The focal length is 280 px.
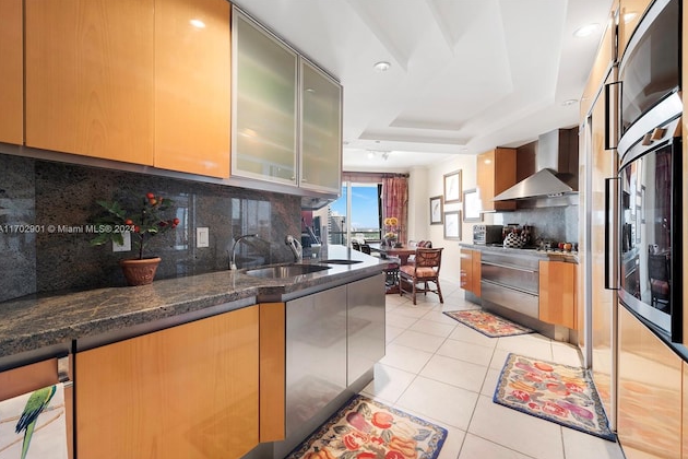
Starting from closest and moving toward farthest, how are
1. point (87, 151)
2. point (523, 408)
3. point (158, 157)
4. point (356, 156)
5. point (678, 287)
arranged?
point (678, 287) < point (87, 151) < point (158, 157) < point (523, 408) < point (356, 156)

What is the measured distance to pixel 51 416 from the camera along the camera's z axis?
28.7 inches

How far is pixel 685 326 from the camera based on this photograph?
822mm

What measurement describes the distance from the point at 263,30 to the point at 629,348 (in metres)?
2.54

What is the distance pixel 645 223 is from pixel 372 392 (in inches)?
71.3

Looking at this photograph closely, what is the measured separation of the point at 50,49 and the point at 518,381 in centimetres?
317

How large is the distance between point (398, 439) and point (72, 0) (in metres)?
2.42

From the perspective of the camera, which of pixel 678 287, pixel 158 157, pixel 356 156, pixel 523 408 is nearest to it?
pixel 678 287

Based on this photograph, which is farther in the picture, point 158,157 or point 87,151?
point 158,157

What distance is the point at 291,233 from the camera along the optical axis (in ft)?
7.64

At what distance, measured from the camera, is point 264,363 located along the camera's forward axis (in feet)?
4.30

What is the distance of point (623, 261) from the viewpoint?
1.35 metres

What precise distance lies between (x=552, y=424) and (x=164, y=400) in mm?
2114

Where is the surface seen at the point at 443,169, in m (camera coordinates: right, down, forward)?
(2.19, -1.30, 6.11)

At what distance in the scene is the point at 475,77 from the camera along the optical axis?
2576 millimetres

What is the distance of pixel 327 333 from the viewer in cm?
159

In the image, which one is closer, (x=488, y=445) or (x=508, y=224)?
(x=488, y=445)

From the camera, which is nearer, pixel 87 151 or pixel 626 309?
pixel 87 151

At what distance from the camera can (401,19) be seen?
5.56 ft

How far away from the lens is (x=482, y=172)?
179 inches

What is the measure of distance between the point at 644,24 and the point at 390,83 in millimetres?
1582

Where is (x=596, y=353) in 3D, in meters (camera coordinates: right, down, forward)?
(1.67, 0.82, 1.84)

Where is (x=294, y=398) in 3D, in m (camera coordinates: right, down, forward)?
(-0.25, 0.84, 1.39)
